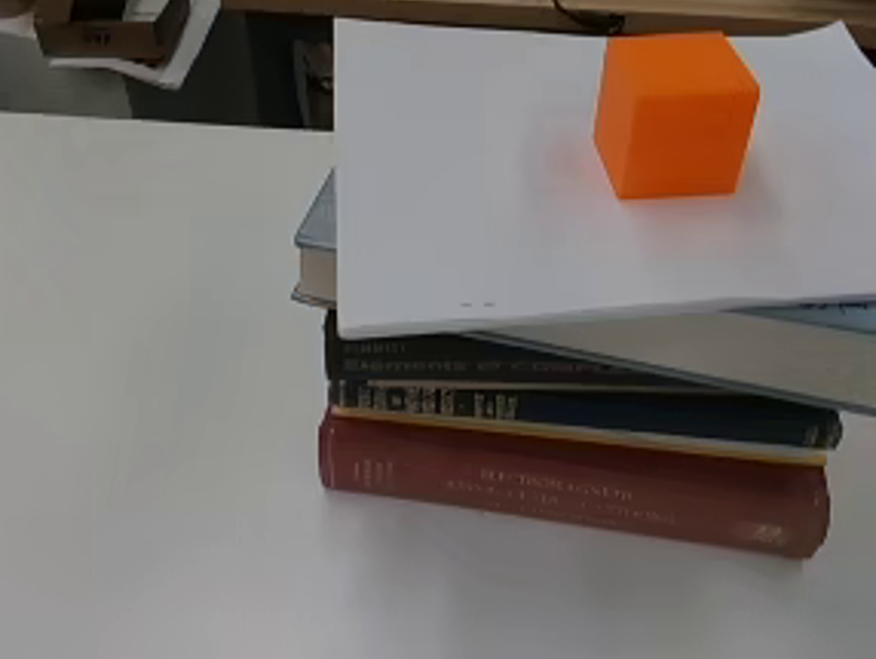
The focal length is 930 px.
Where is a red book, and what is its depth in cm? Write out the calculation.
Position in the image: (761, 507)
Endpoints: (320, 460), (828, 514)
Size in the image = sqrt((828 - 320)^2 + (514 - 460)^2) = 511 px
Actual size: about 23.6 cm
Distance from the camera = focal length * actual size / size in the image = 930 * 23.6 / 511 = 43.0 cm
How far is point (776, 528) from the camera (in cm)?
42.7
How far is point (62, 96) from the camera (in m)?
1.65
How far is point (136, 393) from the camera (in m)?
0.55
